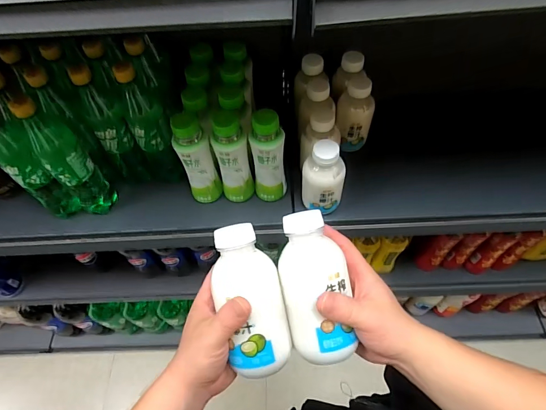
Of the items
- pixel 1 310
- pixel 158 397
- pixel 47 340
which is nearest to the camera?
pixel 158 397

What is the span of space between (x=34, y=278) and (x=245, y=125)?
2.703ft

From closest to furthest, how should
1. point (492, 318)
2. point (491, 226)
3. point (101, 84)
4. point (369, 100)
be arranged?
point (101, 84)
point (369, 100)
point (491, 226)
point (492, 318)

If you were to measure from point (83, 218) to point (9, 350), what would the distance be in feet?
3.870

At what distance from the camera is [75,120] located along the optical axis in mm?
562

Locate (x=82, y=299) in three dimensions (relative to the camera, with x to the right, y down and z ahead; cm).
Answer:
(-59.3, 29.3, 107.1)

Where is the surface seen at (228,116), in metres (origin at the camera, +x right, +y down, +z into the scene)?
(-0.066, -0.130, 0.513)

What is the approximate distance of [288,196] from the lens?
0.655m

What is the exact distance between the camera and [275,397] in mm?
1286

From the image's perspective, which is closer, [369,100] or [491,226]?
[369,100]

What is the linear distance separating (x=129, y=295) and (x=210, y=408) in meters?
0.529

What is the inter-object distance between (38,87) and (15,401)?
1380 mm

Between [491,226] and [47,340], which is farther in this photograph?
[47,340]

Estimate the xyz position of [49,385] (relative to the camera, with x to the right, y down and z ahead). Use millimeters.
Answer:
(-862, 699, 1321)

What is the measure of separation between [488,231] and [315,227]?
648 millimetres

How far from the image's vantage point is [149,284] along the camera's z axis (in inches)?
41.18

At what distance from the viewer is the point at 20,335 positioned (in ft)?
4.618

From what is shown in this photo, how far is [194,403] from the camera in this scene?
1.069 ft

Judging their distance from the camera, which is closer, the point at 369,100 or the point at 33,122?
the point at 33,122

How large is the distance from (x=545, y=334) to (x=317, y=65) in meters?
1.356

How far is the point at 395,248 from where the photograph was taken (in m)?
0.839

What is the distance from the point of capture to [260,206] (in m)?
0.654

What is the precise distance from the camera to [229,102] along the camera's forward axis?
21.47 inches
